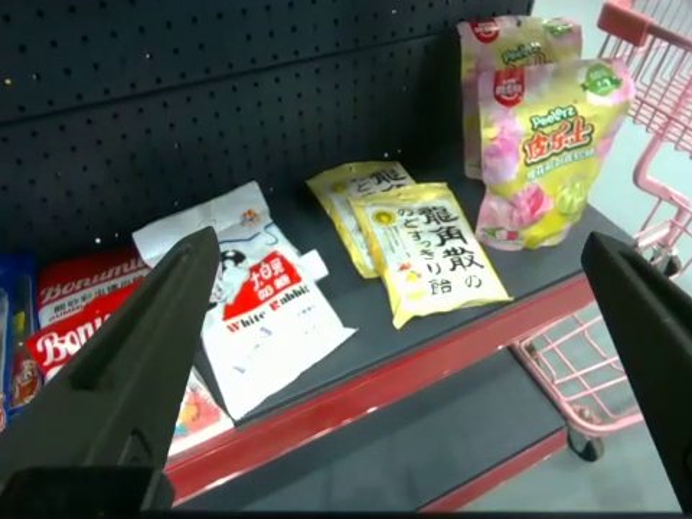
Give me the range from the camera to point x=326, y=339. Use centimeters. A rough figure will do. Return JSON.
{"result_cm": 46}
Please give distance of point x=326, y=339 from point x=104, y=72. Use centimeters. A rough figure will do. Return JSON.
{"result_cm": 33}
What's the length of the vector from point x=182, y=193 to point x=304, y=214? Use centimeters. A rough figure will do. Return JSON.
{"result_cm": 15}
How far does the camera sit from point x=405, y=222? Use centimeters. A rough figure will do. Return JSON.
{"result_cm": 55}
